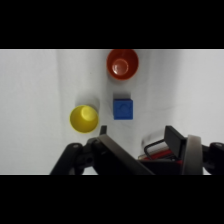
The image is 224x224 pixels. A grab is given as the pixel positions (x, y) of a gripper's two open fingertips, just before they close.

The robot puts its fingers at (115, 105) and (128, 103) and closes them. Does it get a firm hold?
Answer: No

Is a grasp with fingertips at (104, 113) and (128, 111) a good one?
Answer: No

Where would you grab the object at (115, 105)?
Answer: [[110, 108], [134, 108]]

